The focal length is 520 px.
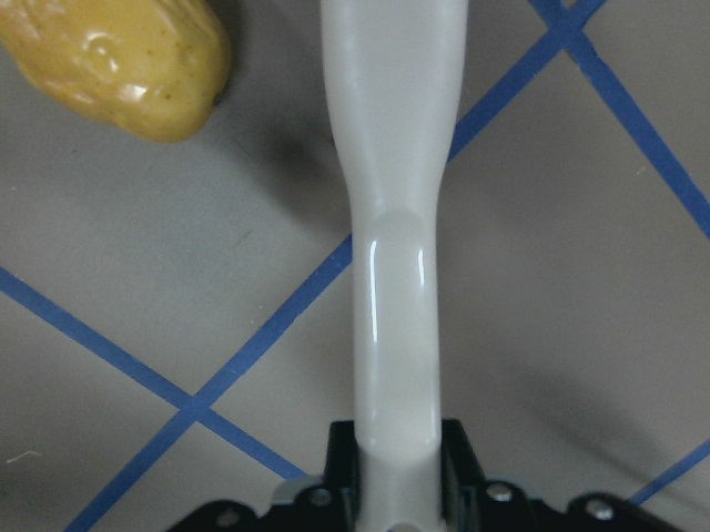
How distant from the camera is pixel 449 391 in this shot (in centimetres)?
26.1

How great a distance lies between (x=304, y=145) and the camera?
211 mm

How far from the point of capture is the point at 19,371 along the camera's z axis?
0.23m

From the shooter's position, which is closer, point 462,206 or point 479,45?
point 479,45

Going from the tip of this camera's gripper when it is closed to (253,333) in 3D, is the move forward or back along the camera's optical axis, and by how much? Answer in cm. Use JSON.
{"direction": "forward", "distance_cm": 7.7}

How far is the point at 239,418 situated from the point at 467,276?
0.428 feet

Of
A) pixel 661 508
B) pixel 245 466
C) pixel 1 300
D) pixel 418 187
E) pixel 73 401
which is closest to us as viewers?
pixel 418 187

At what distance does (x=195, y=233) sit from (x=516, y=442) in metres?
0.20

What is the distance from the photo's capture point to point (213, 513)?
0.10 meters

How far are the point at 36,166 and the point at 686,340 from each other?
1.031ft

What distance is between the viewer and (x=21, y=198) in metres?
0.21

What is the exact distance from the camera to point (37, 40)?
150 mm

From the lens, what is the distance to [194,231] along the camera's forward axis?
21.9 centimetres

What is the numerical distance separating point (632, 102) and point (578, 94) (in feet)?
0.08

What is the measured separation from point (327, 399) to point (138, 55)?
0.17 meters

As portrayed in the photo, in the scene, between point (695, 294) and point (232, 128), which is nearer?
point (232, 128)

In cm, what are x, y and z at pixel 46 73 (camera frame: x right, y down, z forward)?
(-9.4, -5.9, 15.6)

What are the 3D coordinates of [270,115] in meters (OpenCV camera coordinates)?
(-0.034, -0.061, 0.206)

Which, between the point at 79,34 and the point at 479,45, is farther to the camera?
the point at 479,45

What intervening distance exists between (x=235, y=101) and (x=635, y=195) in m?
0.18

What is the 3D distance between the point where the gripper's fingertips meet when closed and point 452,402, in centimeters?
11.0

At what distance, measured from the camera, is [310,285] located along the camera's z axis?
23.3 cm

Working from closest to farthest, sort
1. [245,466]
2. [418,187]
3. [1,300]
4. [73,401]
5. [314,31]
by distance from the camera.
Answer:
[418,187], [314,31], [1,300], [73,401], [245,466]

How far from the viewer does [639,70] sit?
216mm

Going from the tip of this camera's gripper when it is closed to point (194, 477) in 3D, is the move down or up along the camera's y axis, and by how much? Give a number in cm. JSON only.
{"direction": "down", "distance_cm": 4.9}

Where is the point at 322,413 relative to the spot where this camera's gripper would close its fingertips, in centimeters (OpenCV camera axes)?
(-2.9, 1.5, 9.7)

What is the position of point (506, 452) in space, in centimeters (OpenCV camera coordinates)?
(8.1, 10.0, 27.9)
